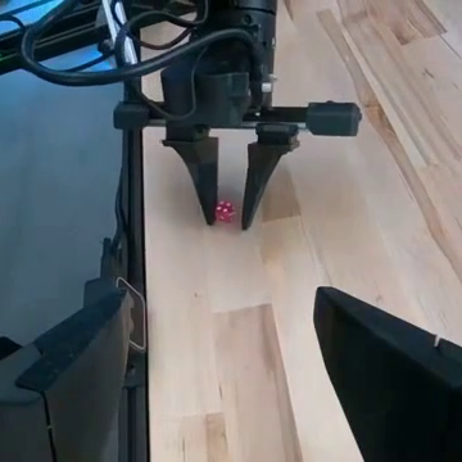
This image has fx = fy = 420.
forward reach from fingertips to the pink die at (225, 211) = 0.234 meters
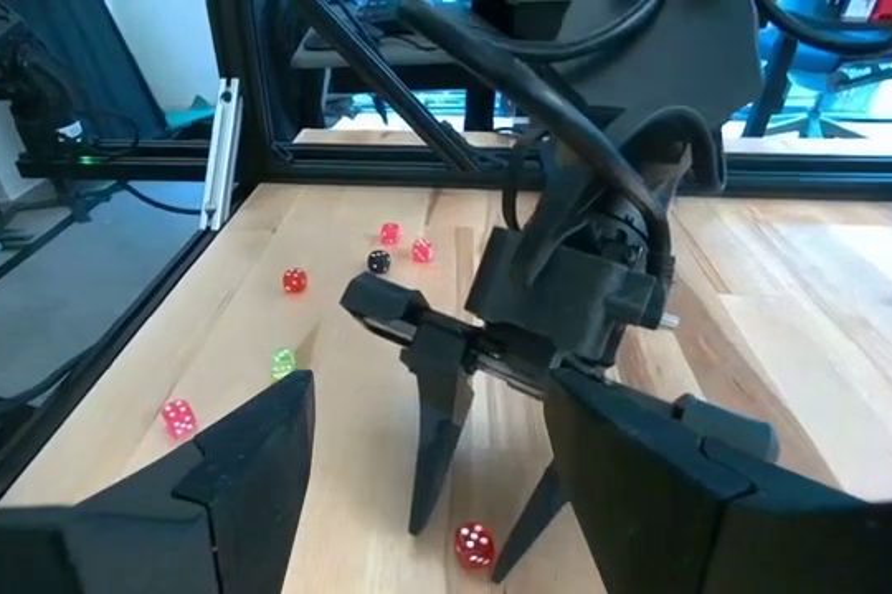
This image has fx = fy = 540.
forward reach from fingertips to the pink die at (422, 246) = 0.321 meters
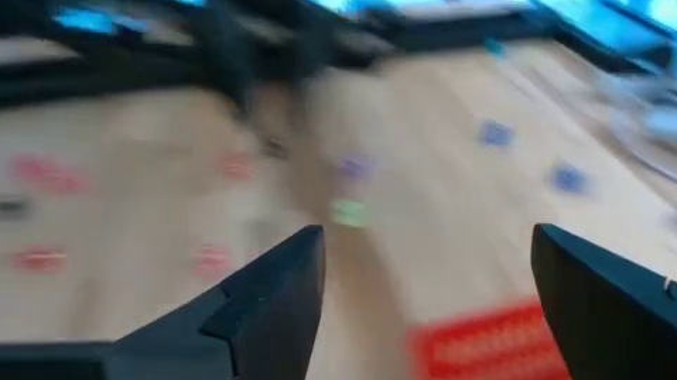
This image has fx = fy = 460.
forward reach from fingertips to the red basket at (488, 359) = 0.074 meters
